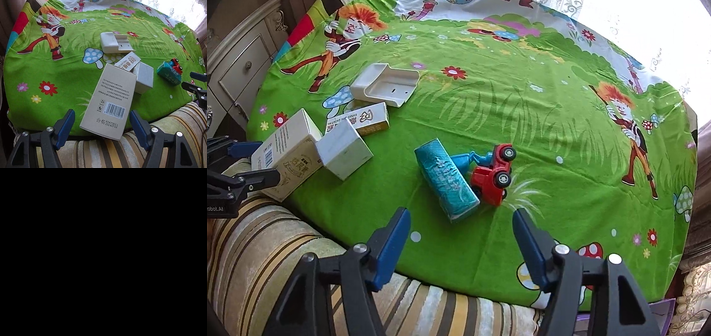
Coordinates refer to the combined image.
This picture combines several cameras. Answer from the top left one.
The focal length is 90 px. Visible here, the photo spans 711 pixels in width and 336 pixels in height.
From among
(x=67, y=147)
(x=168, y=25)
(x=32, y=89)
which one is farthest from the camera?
(x=168, y=25)

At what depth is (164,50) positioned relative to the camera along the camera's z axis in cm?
27.5

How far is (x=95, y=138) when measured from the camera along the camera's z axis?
5.36 inches

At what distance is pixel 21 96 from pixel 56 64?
0.10 m

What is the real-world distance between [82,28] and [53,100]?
22.8 centimetres

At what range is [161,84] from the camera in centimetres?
20.4

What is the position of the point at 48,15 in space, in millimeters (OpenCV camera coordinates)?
(-187, -238, 215)

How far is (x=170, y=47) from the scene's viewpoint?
0.30 m

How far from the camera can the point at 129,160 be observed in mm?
84

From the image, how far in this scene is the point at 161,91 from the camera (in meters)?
0.20

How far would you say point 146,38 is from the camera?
282mm

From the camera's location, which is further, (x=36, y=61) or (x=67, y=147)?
(x=36, y=61)

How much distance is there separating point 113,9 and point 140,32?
23.5 centimetres

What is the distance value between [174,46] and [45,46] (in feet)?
1.62

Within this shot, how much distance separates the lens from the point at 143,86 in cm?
15.2

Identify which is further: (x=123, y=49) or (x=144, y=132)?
(x=123, y=49)

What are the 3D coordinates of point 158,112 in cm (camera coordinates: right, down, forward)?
(11.9, 6.1, 17.1)
